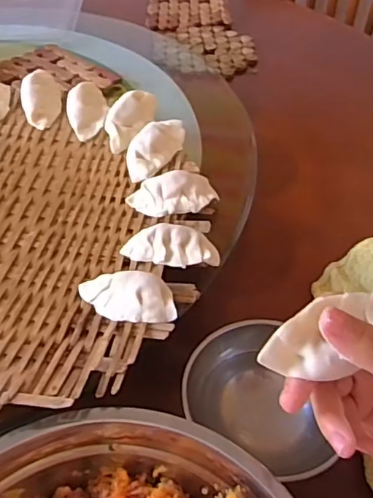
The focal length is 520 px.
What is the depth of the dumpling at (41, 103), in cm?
54.7
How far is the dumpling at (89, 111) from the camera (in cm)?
53.2
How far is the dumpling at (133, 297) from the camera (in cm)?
37.1
